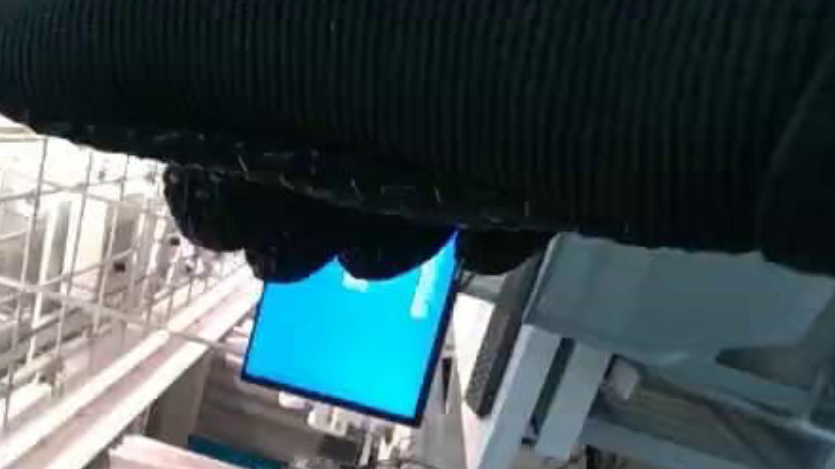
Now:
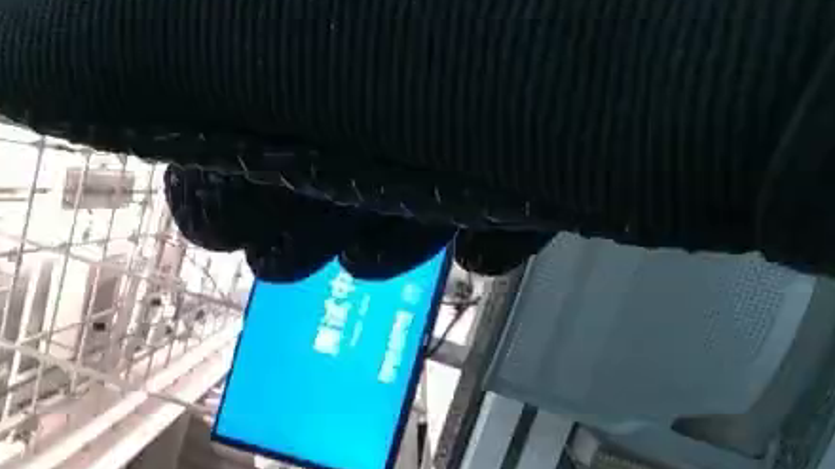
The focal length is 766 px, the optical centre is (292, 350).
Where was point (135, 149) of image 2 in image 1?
on the gripper
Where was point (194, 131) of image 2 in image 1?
on the gripper
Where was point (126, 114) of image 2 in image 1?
on the gripper
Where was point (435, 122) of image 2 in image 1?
on the gripper
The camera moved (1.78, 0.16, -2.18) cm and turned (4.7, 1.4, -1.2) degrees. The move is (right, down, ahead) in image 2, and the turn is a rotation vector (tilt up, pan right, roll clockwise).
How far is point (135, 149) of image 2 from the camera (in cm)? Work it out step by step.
Match in image 1: it moves with the camera, so can't triangulate
Depth ≈ 7.9 cm
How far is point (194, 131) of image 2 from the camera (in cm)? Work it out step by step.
Match in image 1: it moves with the camera, so can't triangulate
Depth ≈ 7.4 cm
